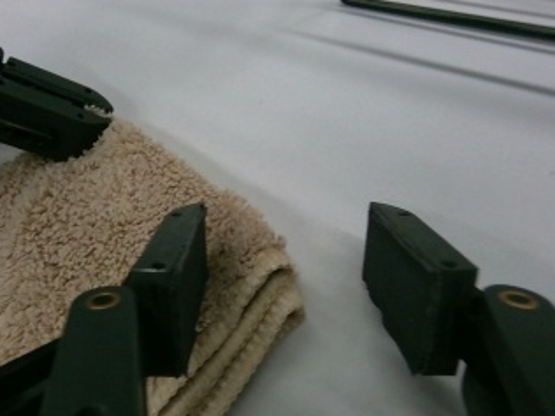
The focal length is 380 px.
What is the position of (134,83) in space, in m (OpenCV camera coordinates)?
(-0.069, -0.060, 0.179)

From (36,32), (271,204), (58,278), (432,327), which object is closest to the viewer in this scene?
(432,327)

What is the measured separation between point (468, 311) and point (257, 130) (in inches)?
4.06

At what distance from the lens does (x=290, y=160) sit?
140 millimetres

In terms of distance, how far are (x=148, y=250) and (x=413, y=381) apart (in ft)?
0.24

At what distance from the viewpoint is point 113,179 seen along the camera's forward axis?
123 millimetres

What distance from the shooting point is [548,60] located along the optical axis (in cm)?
14.1

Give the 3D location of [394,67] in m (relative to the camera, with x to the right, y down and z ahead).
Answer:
(0.046, -0.055, 0.153)

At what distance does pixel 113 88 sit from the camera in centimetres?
18.0

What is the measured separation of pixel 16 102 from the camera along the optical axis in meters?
0.12

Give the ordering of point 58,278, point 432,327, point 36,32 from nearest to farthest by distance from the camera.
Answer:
1. point 432,327
2. point 58,278
3. point 36,32

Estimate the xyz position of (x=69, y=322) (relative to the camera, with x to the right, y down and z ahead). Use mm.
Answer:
(-33, 18, 59)

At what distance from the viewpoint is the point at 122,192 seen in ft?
0.38

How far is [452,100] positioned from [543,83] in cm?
3.0

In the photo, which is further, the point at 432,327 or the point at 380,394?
the point at 380,394

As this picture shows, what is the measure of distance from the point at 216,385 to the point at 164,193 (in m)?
0.06

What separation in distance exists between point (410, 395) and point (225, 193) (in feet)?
0.23

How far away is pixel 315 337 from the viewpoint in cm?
10.9

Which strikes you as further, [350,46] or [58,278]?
[350,46]

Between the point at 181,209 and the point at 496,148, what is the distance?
103mm

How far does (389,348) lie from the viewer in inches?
4.10

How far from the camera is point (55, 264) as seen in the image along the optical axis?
100 mm

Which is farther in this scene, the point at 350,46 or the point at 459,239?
the point at 350,46
